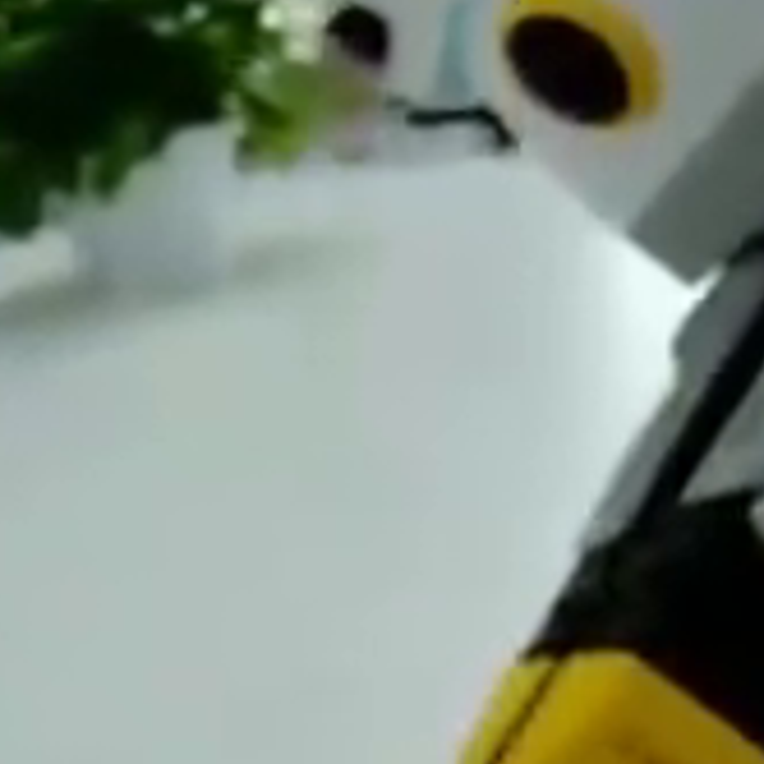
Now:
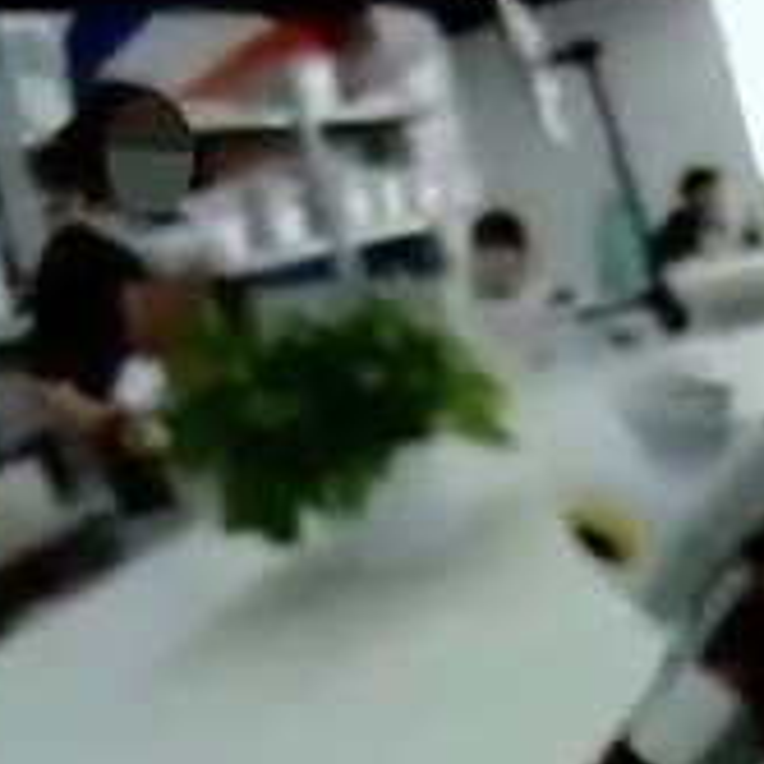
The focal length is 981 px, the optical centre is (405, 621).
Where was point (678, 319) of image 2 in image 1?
[507, 144]
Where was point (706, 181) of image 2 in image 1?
hidden
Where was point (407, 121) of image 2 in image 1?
out of view
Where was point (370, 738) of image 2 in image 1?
[68, 438]
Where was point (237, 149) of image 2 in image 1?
out of view
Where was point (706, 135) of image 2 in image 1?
hidden
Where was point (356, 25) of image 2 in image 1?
out of view
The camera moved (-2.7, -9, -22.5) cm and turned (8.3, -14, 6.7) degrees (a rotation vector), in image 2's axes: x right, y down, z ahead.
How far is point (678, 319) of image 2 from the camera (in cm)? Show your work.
In image 1: (507, 144)
Lens distortion: too large to triangulate
Depth by eye ≈ 224.3 cm
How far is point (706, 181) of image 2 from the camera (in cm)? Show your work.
In image 1: hidden, so can't triangulate
Depth by eye ≈ 400.1 cm
